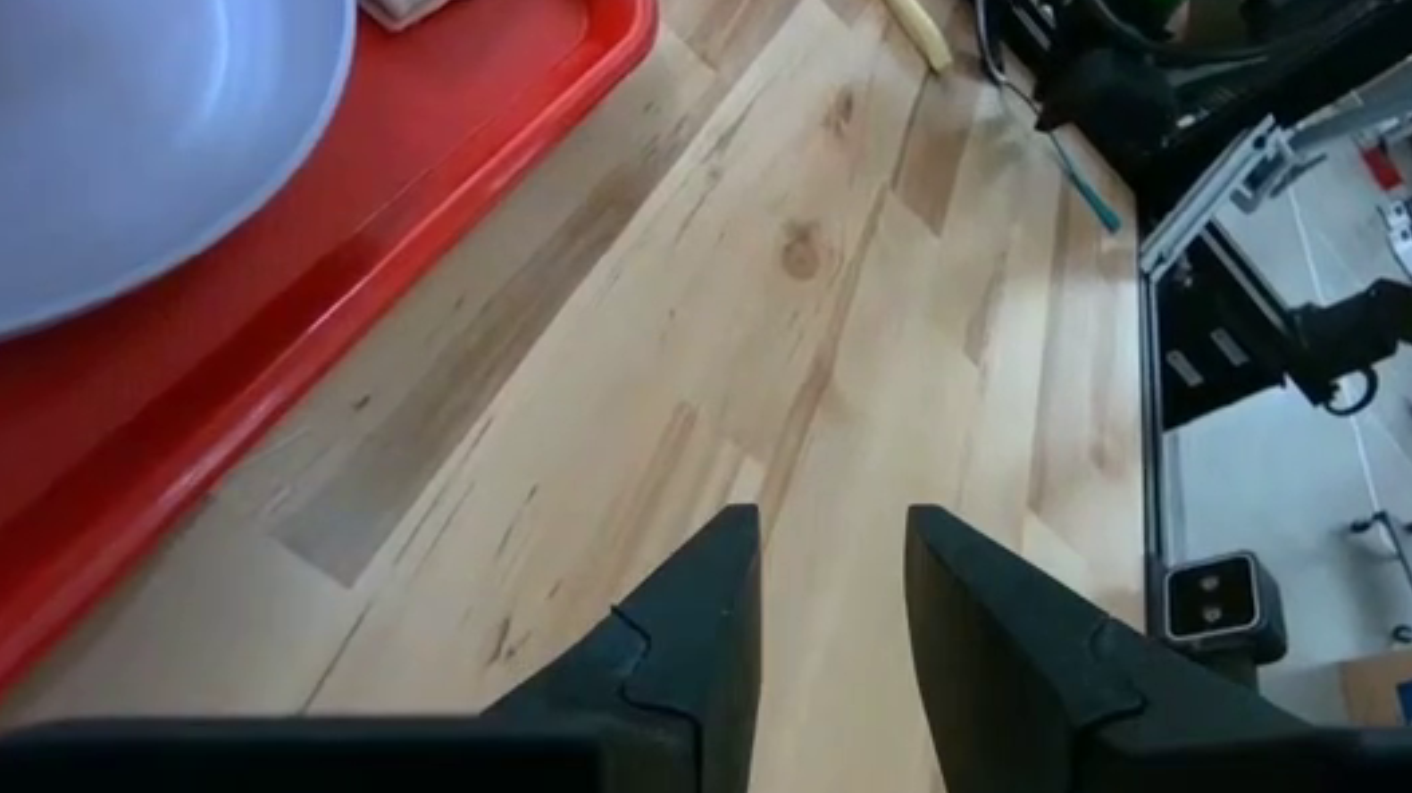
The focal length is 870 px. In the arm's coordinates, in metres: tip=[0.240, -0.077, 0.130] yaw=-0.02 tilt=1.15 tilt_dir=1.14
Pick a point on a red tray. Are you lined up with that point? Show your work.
Red tray: pixel (76, 429)
Spot straight below the gripper: (407, 761)
Offset right in the image: about -0.083 m
Offset up in the image: about 0.050 m
Image right, in the arm's axes = (cos(yaw), sin(yaw)) = (cos(-0.02), sin(-0.02)) = (1.000, -0.020)
Image up, in the arm's axes = (-sin(yaw), cos(yaw)) = (0.020, 1.000)
Move = offset right * image right + offset up * image up = -0.083 * (1.000, -0.020) + 0.050 * (0.020, 1.000) = (-0.082, 0.052) m
Goal = tip + move = (0.240, -0.077) + (-0.082, 0.052) = (0.158, -0.025) m
Distance to move = sqrt((-0.082)^2 + 0.052^2) = 0.097 m
Lined up (within 0.02 m)? 0.097 >= 0.02, so no
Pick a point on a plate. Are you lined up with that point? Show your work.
Plate: pixel (124, 87)
Spot straight below the gripper: (407, 761)
Offset right in the image: about -0.110 m
Offset up in the image: about 0.133 m
Image right, in the arm's axes = (cos(yaw), sin(yaw)) = (cos(-0.02), sin(-0.02)) = (1.000, -0.020)
Image up, in the arm's axes = (-sin(yaw), cos(yaw)) = (0.020, 1.000)
Move = offset right * image right + offset up * image up = -0.110 * (1.000, -0.020) + 0.133 * (0.020, 1.000) = (-0.107, 0.135) m
Goal = tip + move = (0.240, -0.077) + (-0.107, 0.135) = (0.133, 0.058) m
Distance to move = sqrt((-0.107)^2 + 0.135^2) = 0.172 m
Lined up (within 0.02 m)? 0.172 >= 0.02, so no
